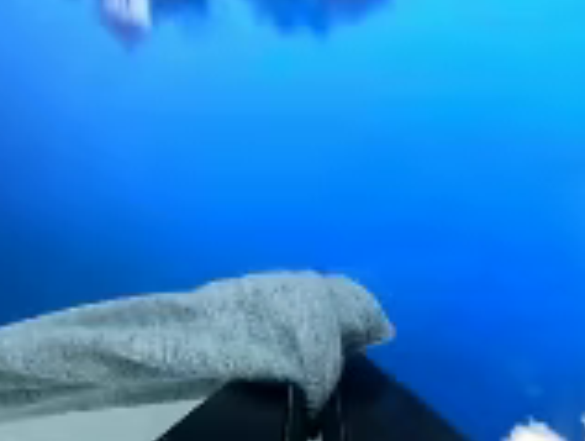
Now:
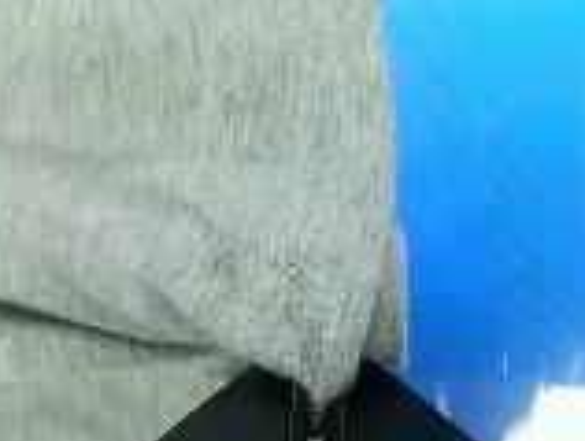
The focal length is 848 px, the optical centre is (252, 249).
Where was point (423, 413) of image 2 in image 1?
on the gripper
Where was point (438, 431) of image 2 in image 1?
on the gripper
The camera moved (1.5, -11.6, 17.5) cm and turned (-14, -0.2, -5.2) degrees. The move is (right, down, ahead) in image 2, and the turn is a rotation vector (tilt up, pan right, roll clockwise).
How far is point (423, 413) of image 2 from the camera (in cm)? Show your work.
Same point in image 1: it moves with the camera, so can't triangulate
Depth ≈ 13.4 cm
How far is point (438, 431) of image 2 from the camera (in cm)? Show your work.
Same point in image 1: it moves with the camera, so can't triangulate
Depth ≈ 12.6 cm
